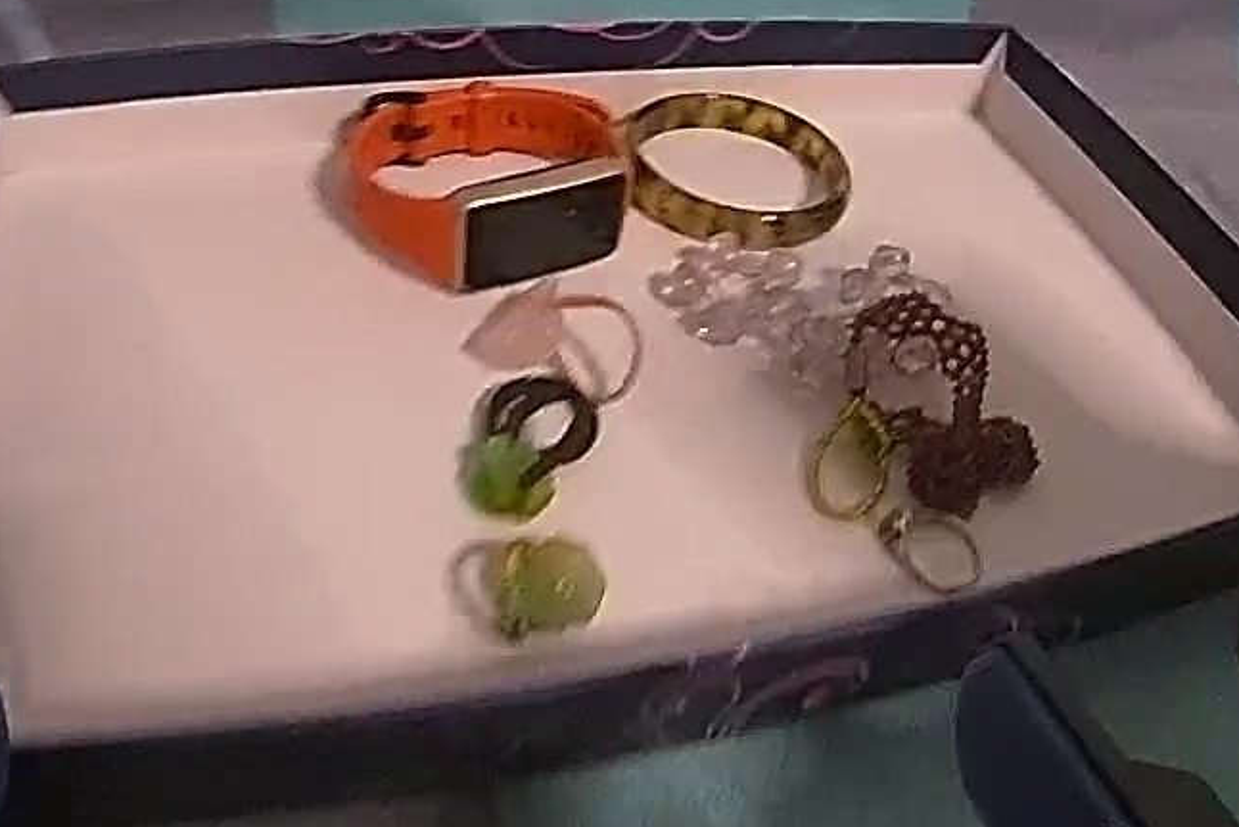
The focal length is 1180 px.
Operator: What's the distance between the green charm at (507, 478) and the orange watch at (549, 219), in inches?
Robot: 2.7 inches.
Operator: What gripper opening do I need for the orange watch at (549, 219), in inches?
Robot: 2.5 inches.
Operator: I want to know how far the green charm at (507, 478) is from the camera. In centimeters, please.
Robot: 21.4 centimeters.
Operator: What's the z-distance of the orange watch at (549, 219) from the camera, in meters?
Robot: 0.258 meters.
